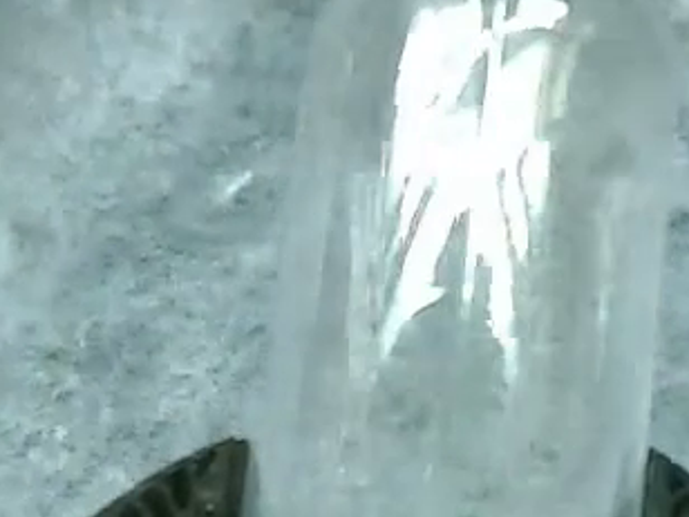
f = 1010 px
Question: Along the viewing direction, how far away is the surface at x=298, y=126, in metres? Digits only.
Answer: 0.159

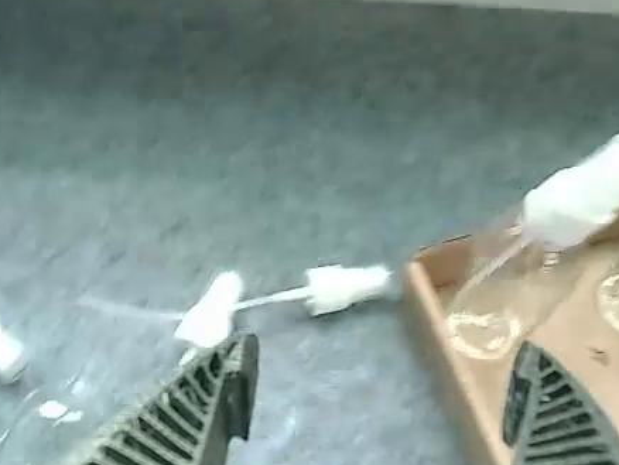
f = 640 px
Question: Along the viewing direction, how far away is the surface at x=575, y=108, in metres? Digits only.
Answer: 0.393

